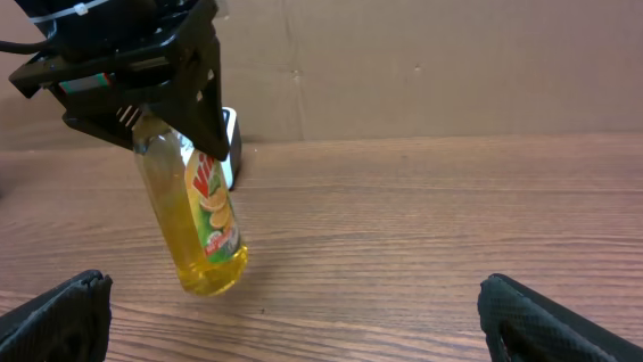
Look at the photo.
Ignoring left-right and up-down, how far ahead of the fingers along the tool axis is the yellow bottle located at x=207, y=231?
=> 5.3 in
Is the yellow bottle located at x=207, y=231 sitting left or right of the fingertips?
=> left
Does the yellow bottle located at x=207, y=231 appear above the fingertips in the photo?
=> yes
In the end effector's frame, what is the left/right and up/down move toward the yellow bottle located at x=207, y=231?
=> 2.6 in to the left; 3.2 in down
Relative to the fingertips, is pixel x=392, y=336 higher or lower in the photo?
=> lower
